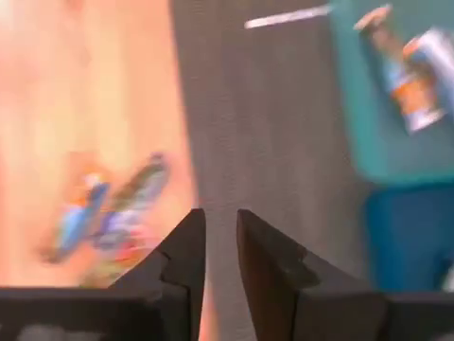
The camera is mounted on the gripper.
Operator: Distance, please: fingertips to the blue bin at (429, 221). Report lengths in millimeters. Answer in JSON.
Robot: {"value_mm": 319}
